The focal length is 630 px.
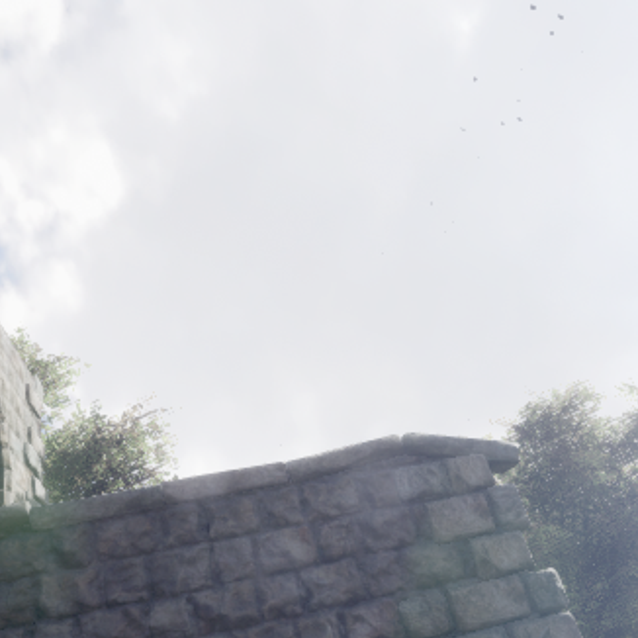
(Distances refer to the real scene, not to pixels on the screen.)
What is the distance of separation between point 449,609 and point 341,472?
5.44 ft

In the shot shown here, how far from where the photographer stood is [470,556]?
5.73 meters

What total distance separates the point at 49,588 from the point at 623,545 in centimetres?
1173

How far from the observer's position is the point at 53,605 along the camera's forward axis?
16.9ft

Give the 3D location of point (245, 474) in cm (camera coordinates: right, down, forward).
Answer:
(-73, 158, 603)

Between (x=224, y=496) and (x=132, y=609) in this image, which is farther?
(x=224, y=496)

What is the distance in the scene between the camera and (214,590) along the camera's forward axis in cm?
535

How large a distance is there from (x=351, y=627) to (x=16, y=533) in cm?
321

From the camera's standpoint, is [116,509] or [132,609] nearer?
[132,609]

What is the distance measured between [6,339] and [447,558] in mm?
8157

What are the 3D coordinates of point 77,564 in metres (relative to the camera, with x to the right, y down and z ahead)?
(-2.21, 2.27, 5.40)

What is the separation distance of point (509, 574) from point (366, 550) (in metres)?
1.38

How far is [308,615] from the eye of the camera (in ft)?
17.3

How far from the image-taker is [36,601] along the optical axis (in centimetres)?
517

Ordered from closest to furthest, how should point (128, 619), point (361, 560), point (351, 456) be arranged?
point (128, 619) → point (361, 560) → point (351, 456)

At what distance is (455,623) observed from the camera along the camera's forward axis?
533cm

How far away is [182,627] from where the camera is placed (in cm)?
514

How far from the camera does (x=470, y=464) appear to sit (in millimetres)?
6287

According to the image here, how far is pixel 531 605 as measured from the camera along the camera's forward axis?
5.49m

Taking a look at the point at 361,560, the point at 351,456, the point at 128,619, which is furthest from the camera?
the point at 351,456

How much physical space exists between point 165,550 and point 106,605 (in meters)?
0.69

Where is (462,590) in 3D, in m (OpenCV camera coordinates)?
(1.34, 2.54, 5.48)
